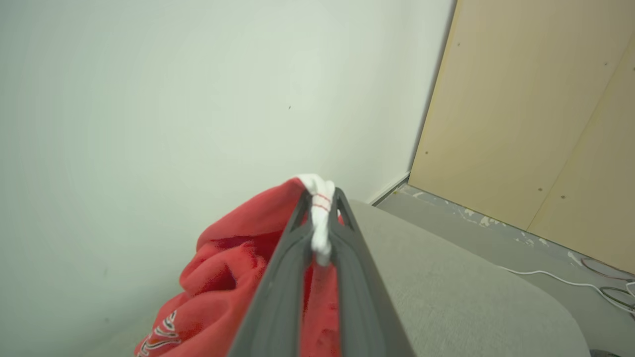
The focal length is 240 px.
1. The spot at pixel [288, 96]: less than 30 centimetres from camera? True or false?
False.
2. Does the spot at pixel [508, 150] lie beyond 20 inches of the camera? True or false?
True.
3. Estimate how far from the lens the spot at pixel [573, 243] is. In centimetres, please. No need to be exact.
The camera is separated from the spot at pixel [573, 243] by 99 centimetres.
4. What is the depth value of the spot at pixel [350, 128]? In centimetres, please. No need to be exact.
Along the camera's viewing axis, the spot at pixel [350, 128] is 79 centimetres out.
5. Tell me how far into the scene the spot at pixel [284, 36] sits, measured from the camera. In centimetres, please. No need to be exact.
The range from the camera to the spot at pixel [284, 36] is 49 centimetres.
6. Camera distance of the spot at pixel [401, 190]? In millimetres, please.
Relative to the camera, the spot at pixel [401, 190] sits at a depth of 1405 millimetres.
